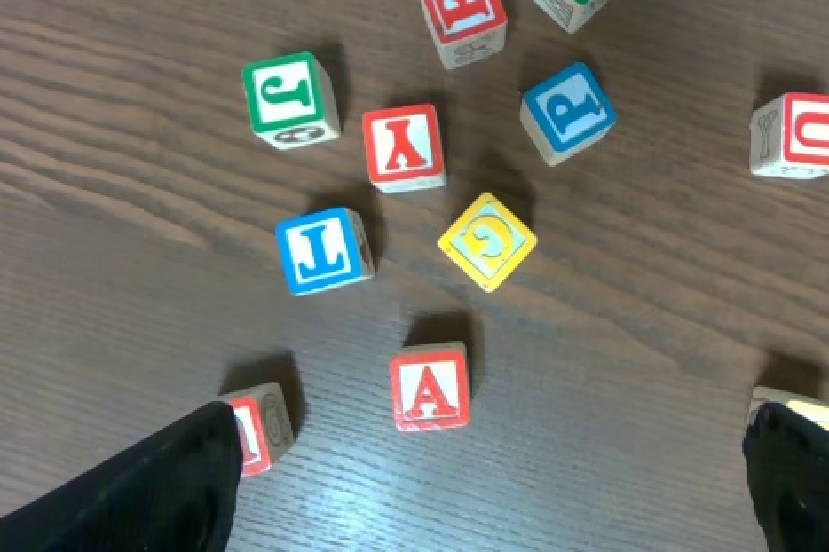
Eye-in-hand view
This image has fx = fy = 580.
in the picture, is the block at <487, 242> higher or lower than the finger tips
Higher
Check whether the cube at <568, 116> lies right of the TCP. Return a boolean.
True
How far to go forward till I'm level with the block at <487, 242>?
Approx. 13.7 cm
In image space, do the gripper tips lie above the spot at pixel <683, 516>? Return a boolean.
True
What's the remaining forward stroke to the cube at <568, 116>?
Approx. 16.4 cm
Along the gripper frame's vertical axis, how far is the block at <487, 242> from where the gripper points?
Down: 3.4 cm
